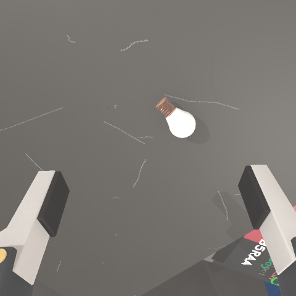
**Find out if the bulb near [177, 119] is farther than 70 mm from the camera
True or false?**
true

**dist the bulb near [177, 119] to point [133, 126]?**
Just about 46 mm.

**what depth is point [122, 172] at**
I'd estimate 222 mm.

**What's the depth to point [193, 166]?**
About 208 mm.

